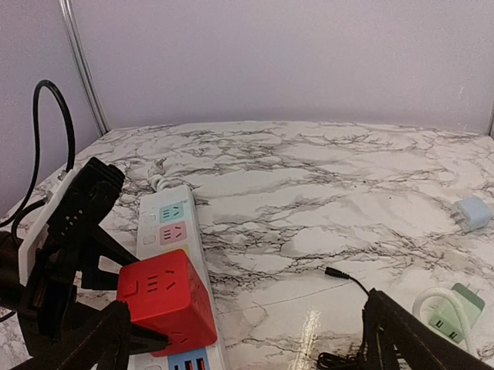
Operator: If the robot finishes with the light blue plug at pixel [472, 208] and moves on to the red cube plug at pixel [162, 288], is its sideways motion in the image to the right or left?
Robot: left
Operator: Suppose a robot must pull the red cube plug at pixel [162, 288], not push it, so it ends up further off-centre in the image. Which side of the red cube plug at pixel [162, 288] should the gripper hold, right or left?
Robot: left
Operator: If this image were rotated a full 360 degrees, on which side of the light blue plug at pixel [472, 208] would the power strip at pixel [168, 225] be, right or left?
Robot: left
Operator: If the photo were rotated 180 degrees, which side would the power strip end up on, left or right?
Robot: right
Operator: Would the red cube plug at pixel [162, 288] need a longer hook than the power strip to pull it in to the camera?
Robot: no
Operator: Would a camera move just long enough to touch the red cube plug at pixel [162, 288] be too short to touch the power strip?
Robot: yes
